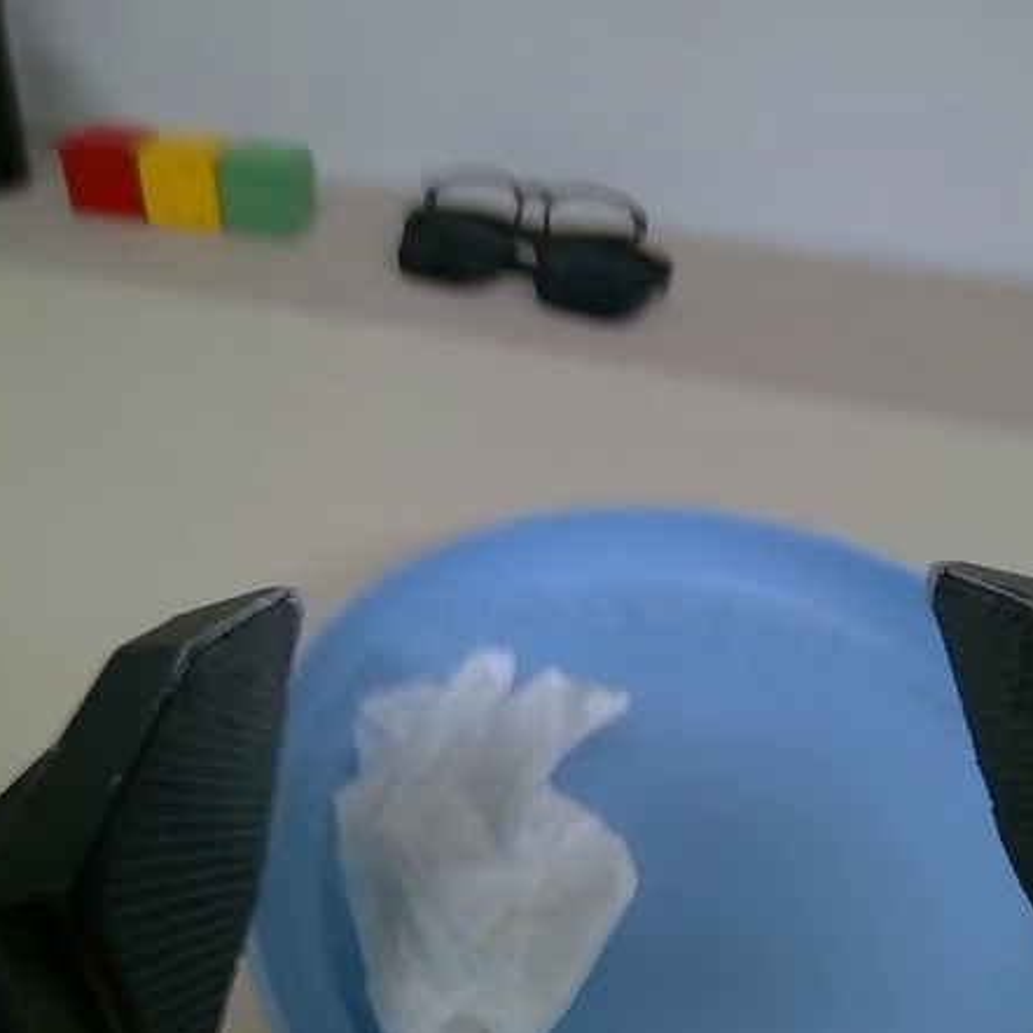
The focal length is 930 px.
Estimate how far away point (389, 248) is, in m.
0.547
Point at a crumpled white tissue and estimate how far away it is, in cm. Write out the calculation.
Pixel: (489, 868)
Endpoints: (342, 869), (629, 854)
Apparent size = √((629 - 342)² + (869 - 854)²) = 287 px
Physical size ≈ 6.0 cm
Distance from the camera = focal length · physical size / apparent size = 930 · 6.0 / 287 = 19.4 cm
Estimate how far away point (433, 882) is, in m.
0.178
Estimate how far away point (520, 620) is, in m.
0.253
